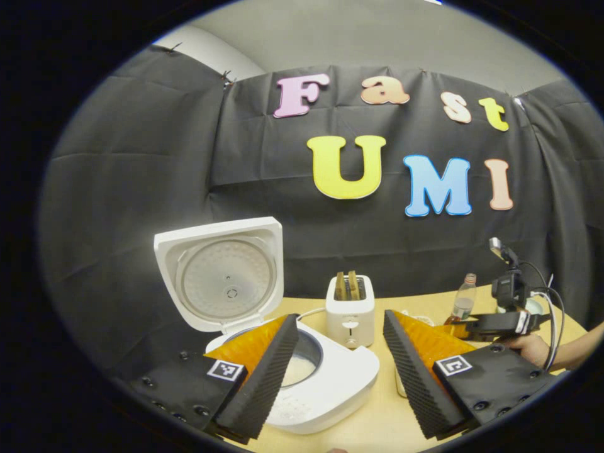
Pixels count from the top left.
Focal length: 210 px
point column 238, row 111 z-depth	915 mm.
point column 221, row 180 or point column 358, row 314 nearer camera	Point column 358, row 314.
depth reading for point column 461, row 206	730 mm.
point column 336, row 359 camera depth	287 mm.
